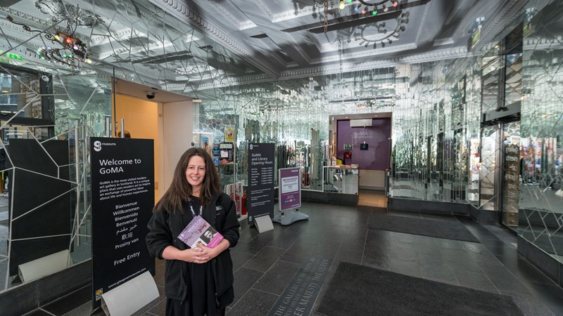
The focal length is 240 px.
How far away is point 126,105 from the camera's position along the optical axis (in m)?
6.32

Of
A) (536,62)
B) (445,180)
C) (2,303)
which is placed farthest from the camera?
(445,180)

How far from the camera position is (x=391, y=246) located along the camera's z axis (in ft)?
11.9

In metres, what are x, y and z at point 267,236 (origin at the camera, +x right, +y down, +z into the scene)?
(-0.23, 1.28, 3.94)

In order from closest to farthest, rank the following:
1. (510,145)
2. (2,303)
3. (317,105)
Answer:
(2,303), (510,145), (317,105)

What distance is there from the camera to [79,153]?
2535mm

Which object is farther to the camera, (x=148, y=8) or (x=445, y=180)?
(x=445, y=180)

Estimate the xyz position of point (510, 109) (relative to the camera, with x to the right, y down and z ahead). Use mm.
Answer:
(3853, -823, 4066)

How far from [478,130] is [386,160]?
14.0ft

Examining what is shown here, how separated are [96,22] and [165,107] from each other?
6.03ft

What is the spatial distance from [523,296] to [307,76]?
5.67 meters

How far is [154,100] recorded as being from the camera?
4.05m

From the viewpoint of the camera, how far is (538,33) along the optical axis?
2832 millimetres

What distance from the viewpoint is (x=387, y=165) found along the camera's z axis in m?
9.00

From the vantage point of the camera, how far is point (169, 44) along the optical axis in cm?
351

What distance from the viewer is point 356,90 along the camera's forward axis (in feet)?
20.5

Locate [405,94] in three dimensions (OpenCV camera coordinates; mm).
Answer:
(2936, -1506, 5715)

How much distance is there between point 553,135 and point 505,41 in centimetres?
266

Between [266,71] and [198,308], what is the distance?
5557 mm

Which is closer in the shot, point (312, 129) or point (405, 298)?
point (405, 298)

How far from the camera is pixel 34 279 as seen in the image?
2172 millimetres

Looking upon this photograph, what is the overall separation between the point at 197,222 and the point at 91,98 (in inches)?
91.2

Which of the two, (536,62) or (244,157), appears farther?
(244,157)
